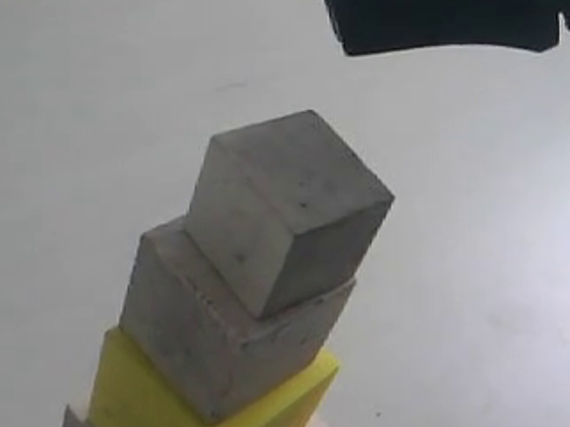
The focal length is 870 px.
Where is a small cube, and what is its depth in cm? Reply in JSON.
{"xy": [218, 355], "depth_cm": 26.3}
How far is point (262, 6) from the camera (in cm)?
67.8
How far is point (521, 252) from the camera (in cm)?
60.6
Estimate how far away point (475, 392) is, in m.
0.52
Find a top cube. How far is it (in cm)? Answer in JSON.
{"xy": [285, 217], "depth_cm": 23.2}
